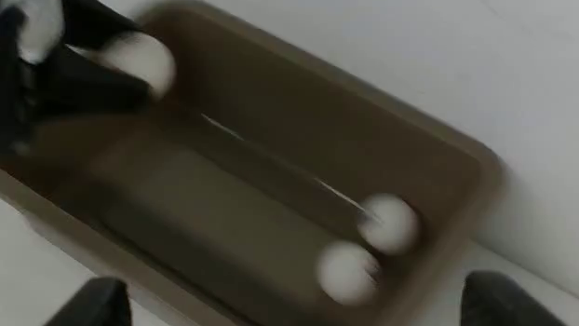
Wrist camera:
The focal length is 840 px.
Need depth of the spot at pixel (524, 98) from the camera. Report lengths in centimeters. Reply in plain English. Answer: Along the camera's viewing axis, the spot at pixel (524, 98) is 43.0 centimetres out.
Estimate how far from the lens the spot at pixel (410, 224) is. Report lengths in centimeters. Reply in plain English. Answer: Along the camera's viewing axis, the spot at pixel (410, 224) is 42.8 centimetres out.
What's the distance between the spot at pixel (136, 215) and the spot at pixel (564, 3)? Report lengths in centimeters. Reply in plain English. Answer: The distance from the spot at pixel (136, 215) to the spot at pixel (564, 3) is 23.0 centimetres.
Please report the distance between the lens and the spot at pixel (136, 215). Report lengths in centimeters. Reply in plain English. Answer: Along the camera's viewing axis, the spot at pixel (136, 215) is 41.9 centimetres out.
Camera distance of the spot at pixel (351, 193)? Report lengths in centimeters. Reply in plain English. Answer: The range from the camera to the spot at pixel (351, 193) is 44.3 centimetres.
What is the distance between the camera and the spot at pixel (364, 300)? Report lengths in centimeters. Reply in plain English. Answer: The spot at pixel (364, 300) sits 42.5 centimetres from the camera.
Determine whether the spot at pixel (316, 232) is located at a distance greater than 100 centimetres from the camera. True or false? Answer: False
